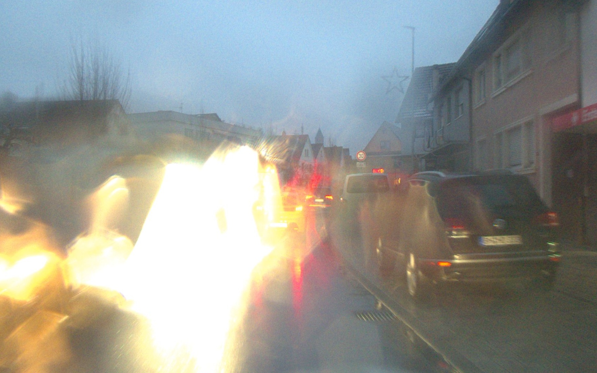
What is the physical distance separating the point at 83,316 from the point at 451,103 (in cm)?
2760

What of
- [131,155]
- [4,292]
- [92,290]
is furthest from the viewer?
[131,155]

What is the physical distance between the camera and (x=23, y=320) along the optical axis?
607 cm

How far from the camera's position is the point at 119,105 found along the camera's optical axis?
2093 centimetres

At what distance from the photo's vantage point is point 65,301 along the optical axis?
6.40 metres

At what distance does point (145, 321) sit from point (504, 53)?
60.4 feet

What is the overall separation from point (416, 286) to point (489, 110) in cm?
1703

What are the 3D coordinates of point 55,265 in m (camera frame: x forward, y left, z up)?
(6.38, 2.71, -0.84)

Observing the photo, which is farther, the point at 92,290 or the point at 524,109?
the point at 524,109

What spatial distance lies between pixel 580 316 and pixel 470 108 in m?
21.0

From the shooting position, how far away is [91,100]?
2172 centimetres

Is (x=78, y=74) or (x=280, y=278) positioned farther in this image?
(x=78, y=74)

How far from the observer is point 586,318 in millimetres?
6590

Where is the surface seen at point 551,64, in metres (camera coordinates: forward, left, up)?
(16.74, -7.29, 3.35)

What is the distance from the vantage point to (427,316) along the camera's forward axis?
7176 millimetres

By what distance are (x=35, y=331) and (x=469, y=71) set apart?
2363 cm

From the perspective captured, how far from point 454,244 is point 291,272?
1049 cm

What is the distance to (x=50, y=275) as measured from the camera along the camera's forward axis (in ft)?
20.9

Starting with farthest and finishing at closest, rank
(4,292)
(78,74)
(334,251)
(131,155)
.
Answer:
1. (131,155)
2. (78,74)
3. (334,251)
4. (4,292)

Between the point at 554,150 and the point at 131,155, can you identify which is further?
the point at 131,155

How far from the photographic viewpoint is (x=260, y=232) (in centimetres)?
1747

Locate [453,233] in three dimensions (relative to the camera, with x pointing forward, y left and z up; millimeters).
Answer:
(7325, -1960, -570)

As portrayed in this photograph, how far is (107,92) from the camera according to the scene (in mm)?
20895
